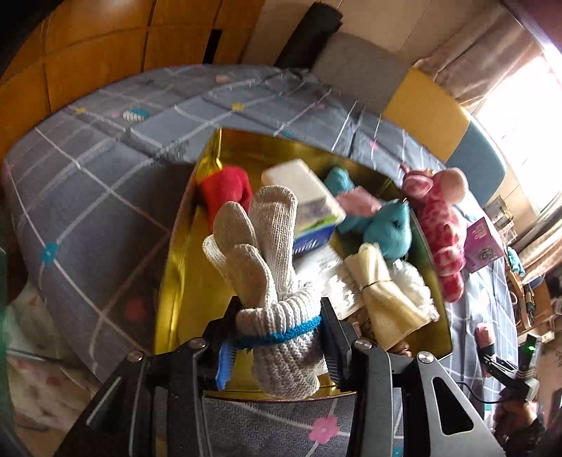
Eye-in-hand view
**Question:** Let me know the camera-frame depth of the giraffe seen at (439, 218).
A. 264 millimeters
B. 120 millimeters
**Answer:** A

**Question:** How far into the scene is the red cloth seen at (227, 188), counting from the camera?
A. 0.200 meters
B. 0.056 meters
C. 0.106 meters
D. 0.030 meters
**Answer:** A

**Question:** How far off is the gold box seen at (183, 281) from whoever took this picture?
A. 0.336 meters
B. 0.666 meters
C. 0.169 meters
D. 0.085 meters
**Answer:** C

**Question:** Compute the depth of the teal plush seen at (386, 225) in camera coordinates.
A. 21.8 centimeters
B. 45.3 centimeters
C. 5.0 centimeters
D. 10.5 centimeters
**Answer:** A

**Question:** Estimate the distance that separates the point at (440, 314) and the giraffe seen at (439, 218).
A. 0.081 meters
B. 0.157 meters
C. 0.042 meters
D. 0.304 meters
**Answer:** B

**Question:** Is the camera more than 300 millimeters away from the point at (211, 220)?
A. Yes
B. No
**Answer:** B

